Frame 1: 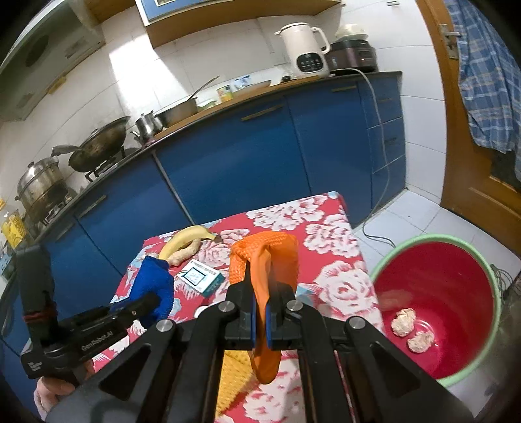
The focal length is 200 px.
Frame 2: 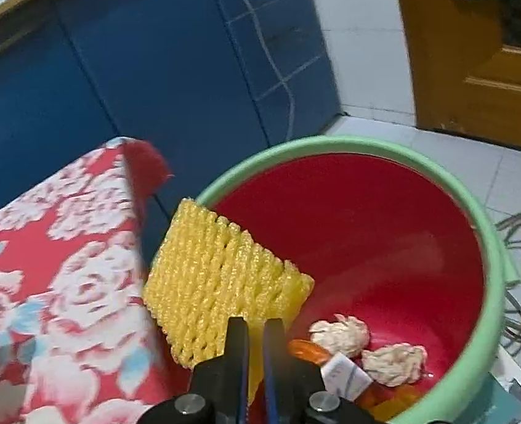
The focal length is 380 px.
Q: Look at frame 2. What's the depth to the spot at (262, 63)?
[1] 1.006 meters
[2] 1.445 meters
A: [1]
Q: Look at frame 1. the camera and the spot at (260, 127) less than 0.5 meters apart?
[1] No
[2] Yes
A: [1]
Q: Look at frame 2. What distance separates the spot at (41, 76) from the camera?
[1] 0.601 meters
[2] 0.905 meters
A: [1]
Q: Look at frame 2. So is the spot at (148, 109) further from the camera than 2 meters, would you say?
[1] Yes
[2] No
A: [2]
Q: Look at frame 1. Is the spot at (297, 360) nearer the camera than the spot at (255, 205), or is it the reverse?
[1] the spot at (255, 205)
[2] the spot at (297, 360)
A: [2]
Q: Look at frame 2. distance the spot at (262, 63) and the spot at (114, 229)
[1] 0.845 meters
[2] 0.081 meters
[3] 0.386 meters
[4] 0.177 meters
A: [1]
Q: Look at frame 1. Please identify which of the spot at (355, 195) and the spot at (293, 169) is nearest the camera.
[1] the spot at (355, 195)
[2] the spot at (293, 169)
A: [2]
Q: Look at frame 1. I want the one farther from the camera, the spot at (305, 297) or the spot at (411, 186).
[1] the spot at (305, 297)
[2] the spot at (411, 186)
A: [2]
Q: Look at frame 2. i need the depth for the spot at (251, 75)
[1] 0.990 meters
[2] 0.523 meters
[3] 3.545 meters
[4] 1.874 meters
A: [1]
